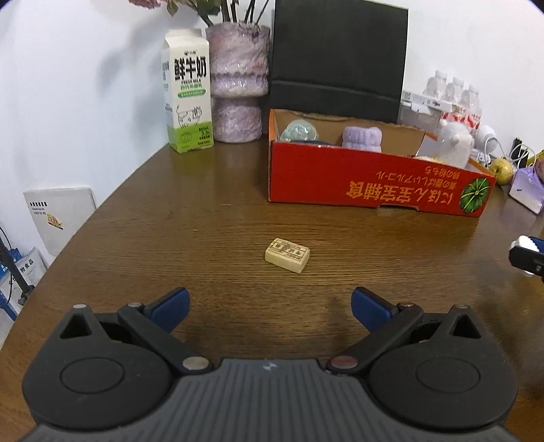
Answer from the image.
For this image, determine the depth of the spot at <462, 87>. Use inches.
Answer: The depth is 16.8 inches.
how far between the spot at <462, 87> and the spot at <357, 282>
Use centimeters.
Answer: Best guess: 62.1 centimeters.
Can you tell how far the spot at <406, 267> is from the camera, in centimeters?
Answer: That's 20.2 centimeters.
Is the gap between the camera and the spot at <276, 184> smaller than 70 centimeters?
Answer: Yes.
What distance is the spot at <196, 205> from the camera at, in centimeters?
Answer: Its depth is about 27.3 centimeters.
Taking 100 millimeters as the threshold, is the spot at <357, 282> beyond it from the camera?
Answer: Yes.
